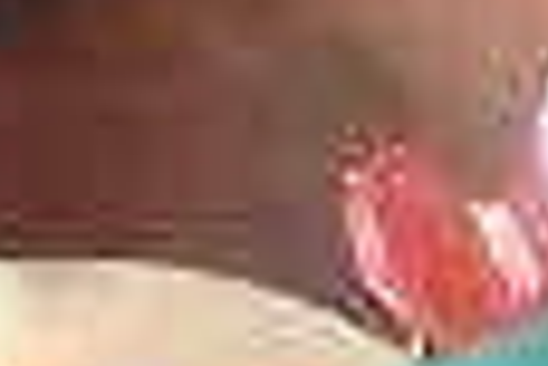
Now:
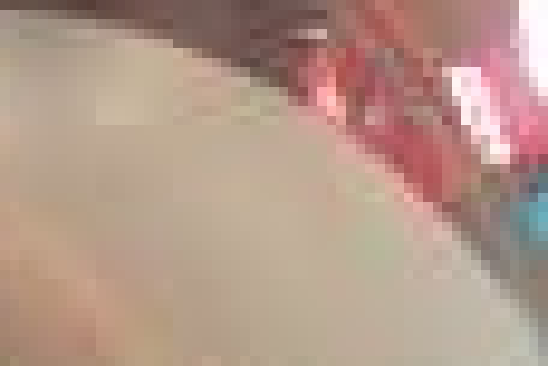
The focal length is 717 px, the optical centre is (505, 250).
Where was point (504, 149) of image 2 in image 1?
[534, 275]
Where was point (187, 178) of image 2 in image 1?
out of view
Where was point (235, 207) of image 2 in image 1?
out of view
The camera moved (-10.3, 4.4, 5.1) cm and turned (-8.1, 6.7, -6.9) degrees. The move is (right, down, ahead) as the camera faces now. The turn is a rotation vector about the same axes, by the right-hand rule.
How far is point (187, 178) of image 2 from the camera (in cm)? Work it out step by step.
In image 1: out of view, so can't triangulate
Depth by eye ≈ 36.8 cm
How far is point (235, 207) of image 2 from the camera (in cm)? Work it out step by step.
In image 1: out of view, so can't triangulate
Depth by eye ≈ 39.1 cm
